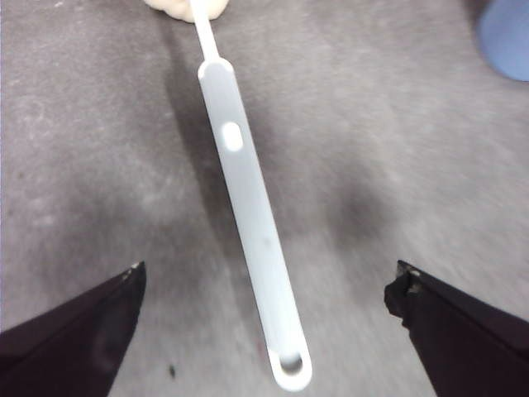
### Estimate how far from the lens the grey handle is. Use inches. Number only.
7.3

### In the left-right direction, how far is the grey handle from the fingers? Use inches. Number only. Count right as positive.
-0.4

